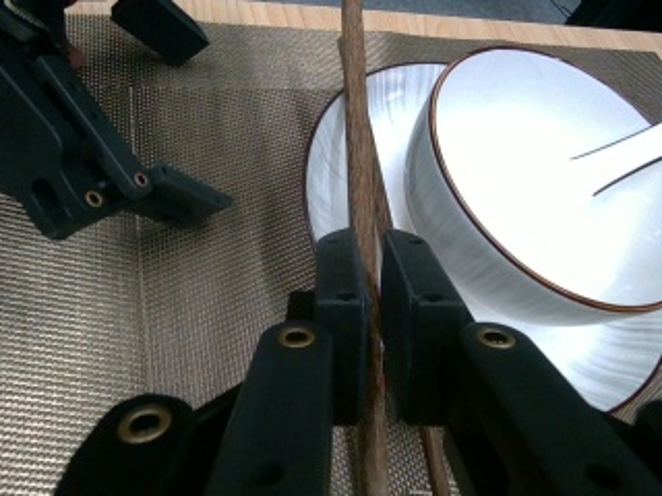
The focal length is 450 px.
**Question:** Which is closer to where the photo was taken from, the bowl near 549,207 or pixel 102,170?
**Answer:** Pixel 102,170 sits closer.

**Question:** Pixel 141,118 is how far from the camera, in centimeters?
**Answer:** Somewhere near 21.2 centimeters.

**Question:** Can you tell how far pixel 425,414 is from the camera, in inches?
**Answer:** The camera is 3.2 inches from pixel 425,414.

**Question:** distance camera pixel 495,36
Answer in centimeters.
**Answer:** I'd say 32.0 centimeters.

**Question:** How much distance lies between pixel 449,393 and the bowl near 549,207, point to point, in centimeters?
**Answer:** Approximately 14.0 centimeters.

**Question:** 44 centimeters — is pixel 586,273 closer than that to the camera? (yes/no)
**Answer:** Yes

